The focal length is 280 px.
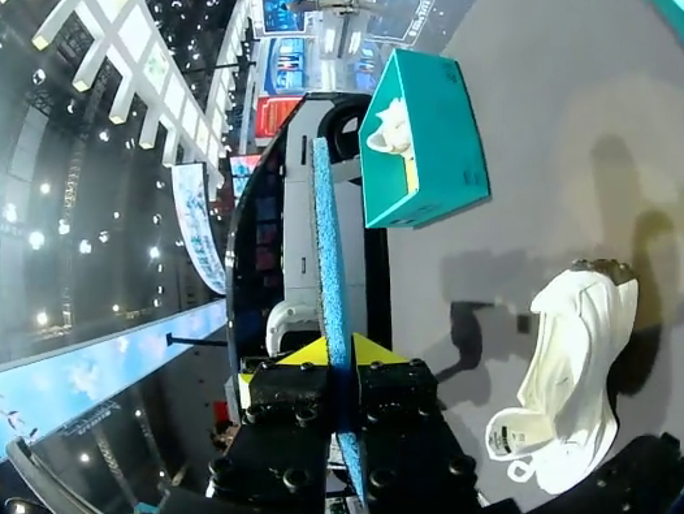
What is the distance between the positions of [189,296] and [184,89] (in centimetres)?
540.9

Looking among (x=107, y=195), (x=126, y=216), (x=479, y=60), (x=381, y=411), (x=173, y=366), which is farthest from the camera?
(x=173, y=366)

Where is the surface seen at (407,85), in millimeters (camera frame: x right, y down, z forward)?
(114, -294, 400)

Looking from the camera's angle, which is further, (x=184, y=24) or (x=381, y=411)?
(x=184, y=24)

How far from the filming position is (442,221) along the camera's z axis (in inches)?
23.51

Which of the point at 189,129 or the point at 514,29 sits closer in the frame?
the point at 514,29

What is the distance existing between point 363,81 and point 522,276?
544.8 centimetres

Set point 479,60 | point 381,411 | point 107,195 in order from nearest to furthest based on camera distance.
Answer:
1. point 381,411
2. point 479,60
3. point 107,195

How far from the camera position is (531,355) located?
0.32 meters

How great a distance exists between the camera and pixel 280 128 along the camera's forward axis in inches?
106.25

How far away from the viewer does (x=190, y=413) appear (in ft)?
17.00

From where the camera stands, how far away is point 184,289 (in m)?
6.03

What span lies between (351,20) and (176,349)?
26.862 ft

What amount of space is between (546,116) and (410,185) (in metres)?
0.51

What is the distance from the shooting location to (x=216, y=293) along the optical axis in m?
6.57

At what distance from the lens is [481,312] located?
0.46 m

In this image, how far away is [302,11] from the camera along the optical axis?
12.419 ft

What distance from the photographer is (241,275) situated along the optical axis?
2639 millimetres

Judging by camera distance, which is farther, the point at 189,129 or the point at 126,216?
the point at 189,129

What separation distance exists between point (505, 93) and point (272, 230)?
2567 millimetres

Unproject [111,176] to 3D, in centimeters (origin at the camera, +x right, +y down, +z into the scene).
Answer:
(-468.2, -151.3, 393.8)

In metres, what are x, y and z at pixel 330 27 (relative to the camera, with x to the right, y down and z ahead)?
(-0.245, -4.894, 4.421)

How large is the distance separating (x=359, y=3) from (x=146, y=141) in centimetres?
545.1
